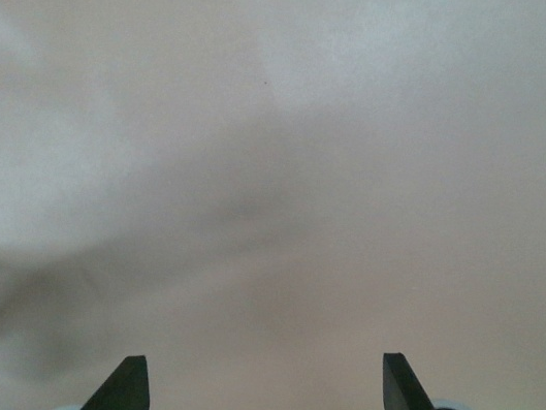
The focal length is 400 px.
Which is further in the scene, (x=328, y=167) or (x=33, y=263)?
(x=33, y=263)

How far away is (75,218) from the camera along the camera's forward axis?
59.4 centimetres

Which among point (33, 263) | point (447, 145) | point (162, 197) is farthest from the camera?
point (33, 263)

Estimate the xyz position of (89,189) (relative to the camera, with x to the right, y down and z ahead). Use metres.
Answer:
(-0.260, -0.022, 0.579)

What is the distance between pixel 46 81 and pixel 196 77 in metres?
0.20

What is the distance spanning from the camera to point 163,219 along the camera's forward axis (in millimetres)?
582

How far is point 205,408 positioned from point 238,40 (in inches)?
22.98

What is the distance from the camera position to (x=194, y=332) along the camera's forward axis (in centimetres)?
63.4

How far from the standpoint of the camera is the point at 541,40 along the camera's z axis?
1.517ft

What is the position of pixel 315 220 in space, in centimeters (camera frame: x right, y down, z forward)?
(6.0, 2.2, 56.0)

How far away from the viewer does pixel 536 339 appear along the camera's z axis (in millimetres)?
577

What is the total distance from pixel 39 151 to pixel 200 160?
22.7cm

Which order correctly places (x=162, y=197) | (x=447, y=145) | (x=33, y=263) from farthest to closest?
(x=33, y=263) > (x=162, y=197) > (x=447, y=145)

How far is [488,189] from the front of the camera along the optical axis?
0.52 metres

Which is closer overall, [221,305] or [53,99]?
[53,99]

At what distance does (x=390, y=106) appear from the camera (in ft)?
1.65

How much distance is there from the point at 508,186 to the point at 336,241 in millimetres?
241

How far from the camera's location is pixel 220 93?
0.52 metres

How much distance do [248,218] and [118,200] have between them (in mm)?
188

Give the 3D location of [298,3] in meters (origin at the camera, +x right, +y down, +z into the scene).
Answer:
(0.031, -0.240, 0.479)

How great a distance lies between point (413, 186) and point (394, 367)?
43.4 cm

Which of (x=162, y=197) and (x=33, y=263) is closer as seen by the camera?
(x=162, y=197)

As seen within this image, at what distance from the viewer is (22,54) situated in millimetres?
531
